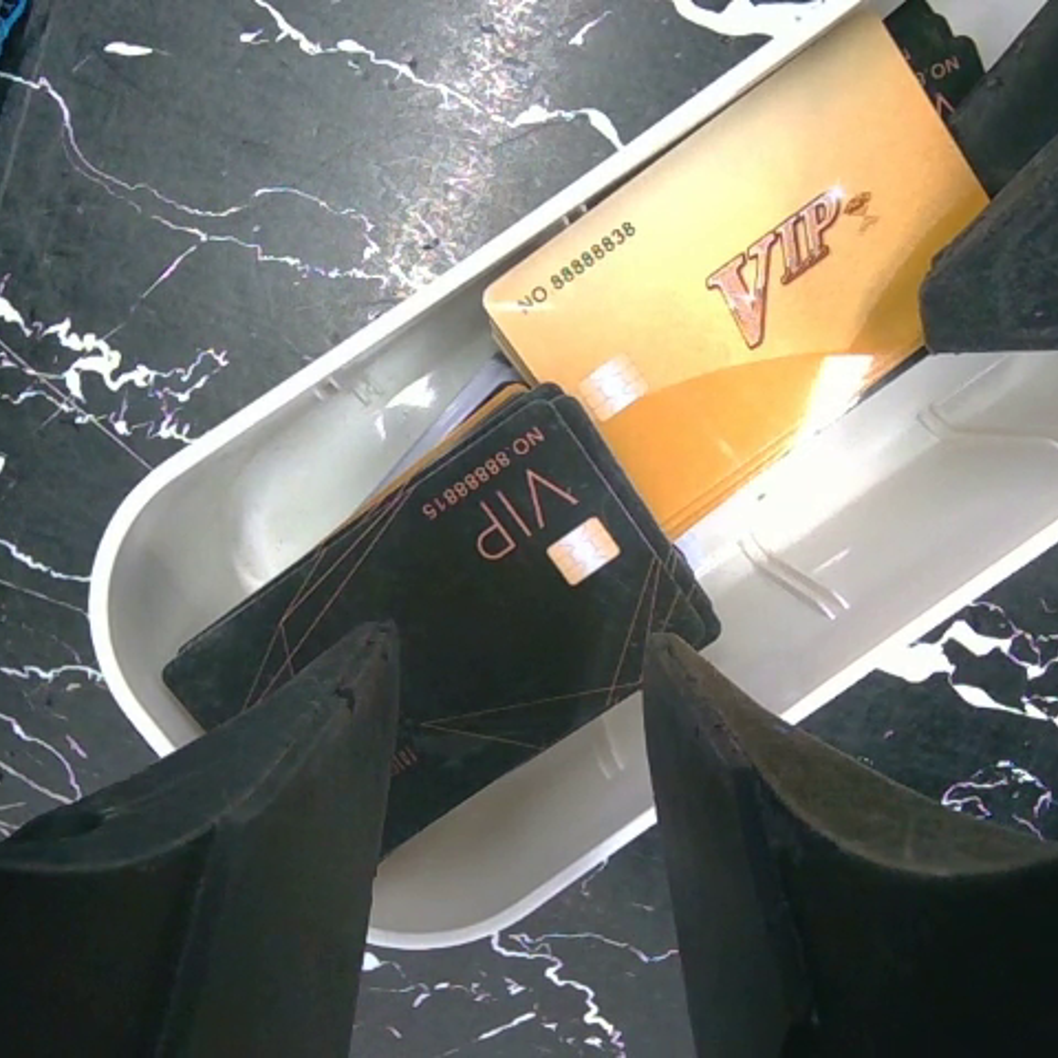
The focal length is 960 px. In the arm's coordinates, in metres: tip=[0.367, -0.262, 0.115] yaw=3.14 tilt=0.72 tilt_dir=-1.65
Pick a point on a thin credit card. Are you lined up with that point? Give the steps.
Thin credit card: pixel (523, 583)
Going straight down, the gripper lands at: (507, 615)
Error right in the picture ≈ 0.003 m
Error up in the picture ≈ 0.006 m
Picture right, in the arm's axes = (cos(yaw), sin(yaw)) = (cos(3.14), sin(3.14)) = (-1.000, 0.002)
Picture up, in the arm's axes = (-sin(yaw), cos(yaw)) = (-0.002, -1.000)
Move = error right * picture right + error up * picture up = 0.003 * (-1.000, 0.002) + 0.006 * (-0.002, -1.000) = (-0.003, -0.006) m
Goal = tip + move = (0.367, -0.262) + (-0.003, -0.006) = (0.364, -0.268) m
Length of the move = sqrt((-0.003)^2 + (-0.006)^2) = 0.007 m
Lined up (within 0.02 m)? 0.007 < 0.02, so yes
